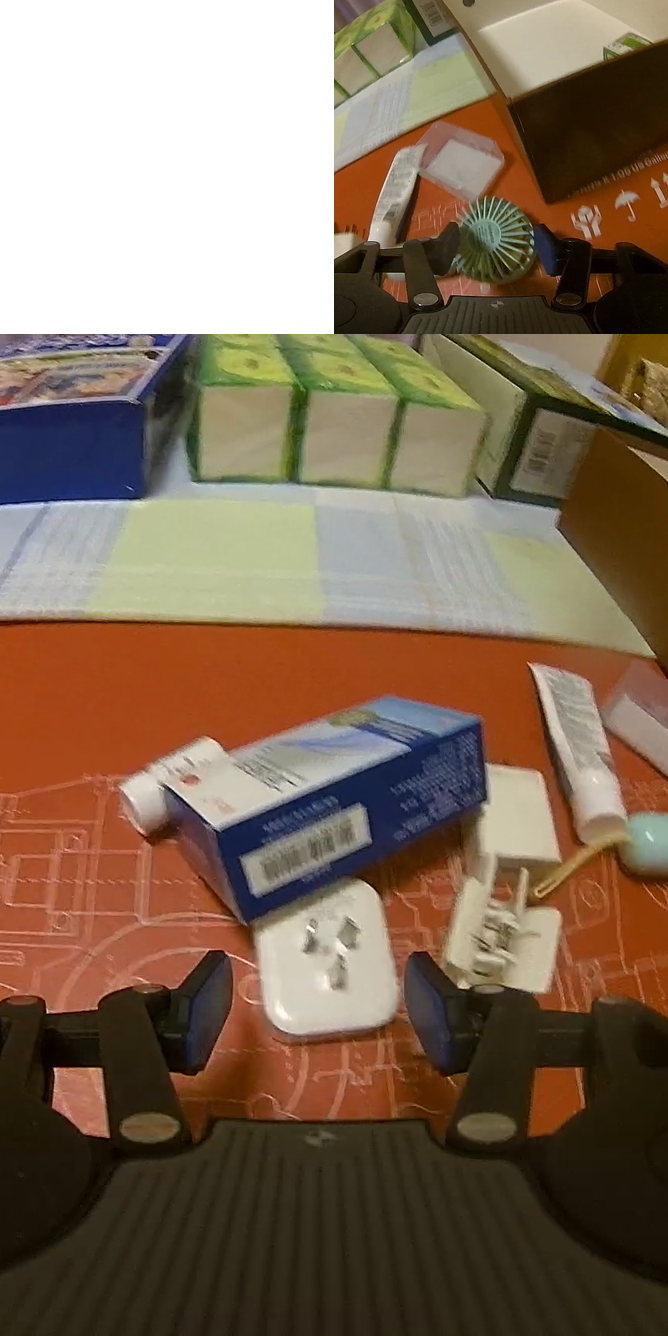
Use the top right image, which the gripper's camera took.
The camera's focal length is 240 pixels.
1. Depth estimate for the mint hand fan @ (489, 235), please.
Approximately 0.144 m.
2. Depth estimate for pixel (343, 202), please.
Approximately 0.277 m.
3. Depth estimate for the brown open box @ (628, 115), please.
Approximately 0.135 m.
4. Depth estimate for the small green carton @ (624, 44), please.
Approximately 0.223 m.
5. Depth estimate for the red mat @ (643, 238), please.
Approximately 0.157 m.
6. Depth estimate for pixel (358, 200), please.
Approximately 0.268 m.
